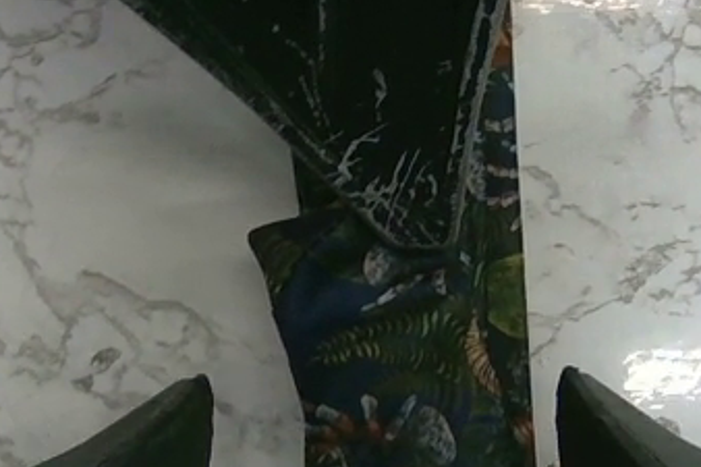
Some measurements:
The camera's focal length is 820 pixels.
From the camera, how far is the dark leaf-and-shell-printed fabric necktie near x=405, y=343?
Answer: around 14.4 cm
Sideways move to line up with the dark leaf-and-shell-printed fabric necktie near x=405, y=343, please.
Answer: right 0.4 cm
